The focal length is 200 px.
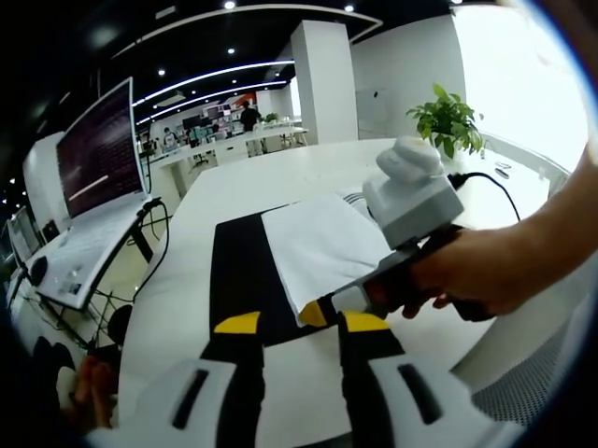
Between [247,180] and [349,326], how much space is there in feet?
2.220

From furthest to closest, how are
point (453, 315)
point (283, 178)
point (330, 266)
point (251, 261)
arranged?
point (283, 178)
point (251, 261)
point (330, 266)
point (453, 315)

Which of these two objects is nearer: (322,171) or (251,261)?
(251,261)

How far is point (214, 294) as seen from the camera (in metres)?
0.260

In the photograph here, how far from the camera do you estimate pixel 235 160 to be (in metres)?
2.241

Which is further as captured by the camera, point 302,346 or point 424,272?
point 302,346

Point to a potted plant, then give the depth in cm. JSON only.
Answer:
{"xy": [448, 116], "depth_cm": 61.2}

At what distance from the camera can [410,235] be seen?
113 mm

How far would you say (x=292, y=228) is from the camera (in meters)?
0.380

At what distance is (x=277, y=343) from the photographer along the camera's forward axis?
0.628 feet

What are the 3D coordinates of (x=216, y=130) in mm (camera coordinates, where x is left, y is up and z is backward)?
(1937, 2141, -3836)

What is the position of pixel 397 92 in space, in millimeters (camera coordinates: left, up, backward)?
(-1519, 2065, -2316)

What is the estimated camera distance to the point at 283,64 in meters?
4.738

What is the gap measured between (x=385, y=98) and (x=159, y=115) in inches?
267.50

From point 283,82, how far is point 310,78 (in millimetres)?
4635

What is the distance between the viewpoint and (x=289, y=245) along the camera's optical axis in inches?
13.24

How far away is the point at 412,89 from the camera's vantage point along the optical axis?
2.046 m

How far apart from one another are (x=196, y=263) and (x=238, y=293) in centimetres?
12.7
